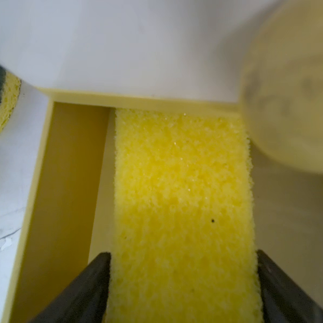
Guess how far the yellow sponge near (181,181) is from the lens. Answer in centimeters.
Answer:
8.7 cm
Work out how far the spot at pixel (56,157) is from the camera's viewpoint. Answer in centimeters.
Answer:
9.7 cm
Taking 20 cm as the threshold, is the open drawer near (68,167) beyond it from the camera? Write 1 for yes and 0 for no.
Answer:
0
How far is the open drawer near (68,167) to the spot at pixel (219,284) (centimeters)?
Answer:
9.4 cm
Range to the spot at pixel (170,88) (centimeters)?
Answer:
6.2 cm
